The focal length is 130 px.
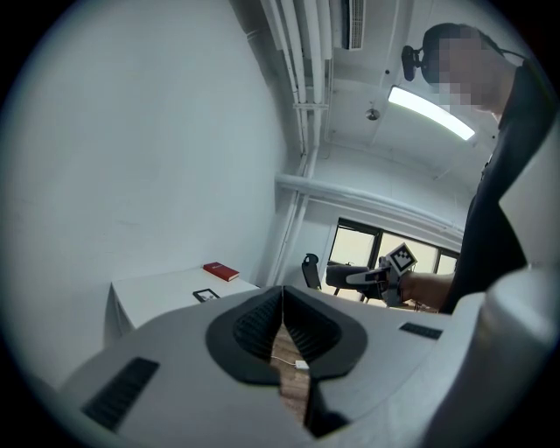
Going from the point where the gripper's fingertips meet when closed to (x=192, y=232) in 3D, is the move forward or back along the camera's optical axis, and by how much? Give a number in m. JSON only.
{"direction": "forward", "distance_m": 0.705}

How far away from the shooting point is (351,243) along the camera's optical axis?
2.315 meters

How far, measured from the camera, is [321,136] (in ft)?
7.155

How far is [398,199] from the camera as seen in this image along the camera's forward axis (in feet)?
6.142

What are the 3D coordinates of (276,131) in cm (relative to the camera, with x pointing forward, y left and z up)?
(159.2, 6.4, 124.9)

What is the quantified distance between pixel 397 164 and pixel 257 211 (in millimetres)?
2781

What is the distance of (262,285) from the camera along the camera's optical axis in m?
2.301

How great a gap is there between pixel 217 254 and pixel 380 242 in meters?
2.760

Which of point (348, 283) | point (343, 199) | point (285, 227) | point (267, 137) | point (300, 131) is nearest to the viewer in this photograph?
point (348, 283)

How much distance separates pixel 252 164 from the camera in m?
1.306

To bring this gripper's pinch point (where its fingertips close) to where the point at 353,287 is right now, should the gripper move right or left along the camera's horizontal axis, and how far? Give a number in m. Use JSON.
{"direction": "right", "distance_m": 0.193}

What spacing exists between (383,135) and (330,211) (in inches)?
68.17

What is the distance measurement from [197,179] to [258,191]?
2.944 ft

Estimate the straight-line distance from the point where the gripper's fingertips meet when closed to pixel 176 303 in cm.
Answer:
69.7

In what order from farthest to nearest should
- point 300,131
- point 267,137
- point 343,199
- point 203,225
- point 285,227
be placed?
1. point 285,227
2. point 343,199
3. point 300,131
4. point 267,137
5. point 203,225

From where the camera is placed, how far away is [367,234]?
2295 mm

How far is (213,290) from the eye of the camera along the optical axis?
27.55 inches

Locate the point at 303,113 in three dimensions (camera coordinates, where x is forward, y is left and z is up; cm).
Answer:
(136.5, -27.1, 138.0)

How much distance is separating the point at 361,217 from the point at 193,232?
2.509 metres

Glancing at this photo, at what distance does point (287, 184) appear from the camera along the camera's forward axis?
2.027 m

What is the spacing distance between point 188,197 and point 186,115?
486 mm

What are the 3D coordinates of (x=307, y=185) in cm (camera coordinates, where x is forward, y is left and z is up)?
(187.7, -38.2, 55.7)

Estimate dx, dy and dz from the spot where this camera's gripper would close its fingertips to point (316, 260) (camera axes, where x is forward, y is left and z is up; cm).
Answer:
(187.2, -53.5, -53.6)

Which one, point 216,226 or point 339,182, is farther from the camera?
point 339,182

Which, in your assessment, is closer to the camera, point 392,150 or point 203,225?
point 203,225

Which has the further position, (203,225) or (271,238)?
(271,238)
